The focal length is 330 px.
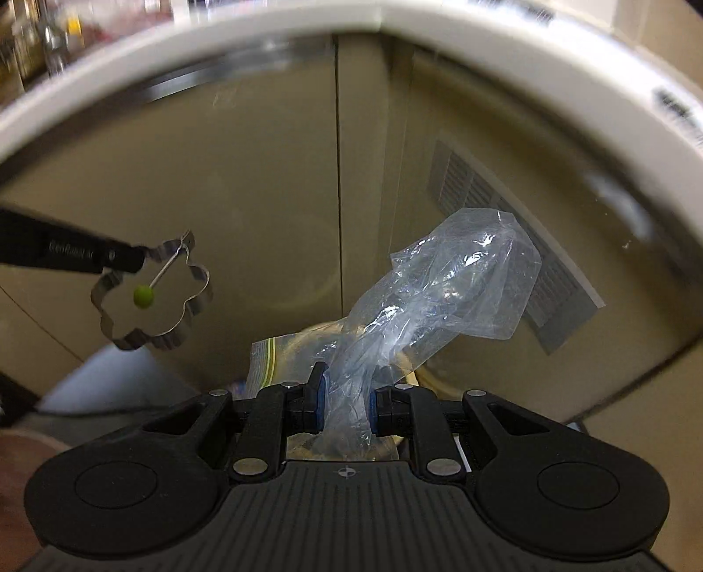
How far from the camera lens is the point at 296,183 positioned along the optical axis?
16.89 inches

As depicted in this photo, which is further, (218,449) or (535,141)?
(535,141)

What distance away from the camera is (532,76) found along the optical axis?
6.05 inches

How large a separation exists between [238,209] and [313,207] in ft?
0.372

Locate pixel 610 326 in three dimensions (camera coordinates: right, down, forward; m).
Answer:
(0.187, 0.023, 0.179)

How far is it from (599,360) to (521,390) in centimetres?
12.7

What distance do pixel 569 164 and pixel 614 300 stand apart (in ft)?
0.326

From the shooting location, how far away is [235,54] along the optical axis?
0.254m

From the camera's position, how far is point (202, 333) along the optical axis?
61.4 centimetres

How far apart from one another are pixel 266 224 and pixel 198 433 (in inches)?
17.13

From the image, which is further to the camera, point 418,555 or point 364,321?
point 364,321

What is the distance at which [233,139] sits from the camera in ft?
1.106

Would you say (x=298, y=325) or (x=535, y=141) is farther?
(x=298, y=325)

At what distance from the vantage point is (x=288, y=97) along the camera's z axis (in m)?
0.323

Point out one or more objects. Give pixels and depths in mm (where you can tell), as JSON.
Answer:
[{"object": "green strip", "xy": [271, 357]}, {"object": "crumpled clear plastic bag", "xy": [444, 286]}, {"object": "green knob", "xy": [143, 296]}, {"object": "grey vent panel", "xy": [562, 290], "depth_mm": 223}]

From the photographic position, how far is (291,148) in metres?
0.382

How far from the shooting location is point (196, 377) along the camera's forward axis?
2.437ft

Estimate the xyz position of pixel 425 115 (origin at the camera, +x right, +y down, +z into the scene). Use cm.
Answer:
(8.4, -19.6, 31.5)
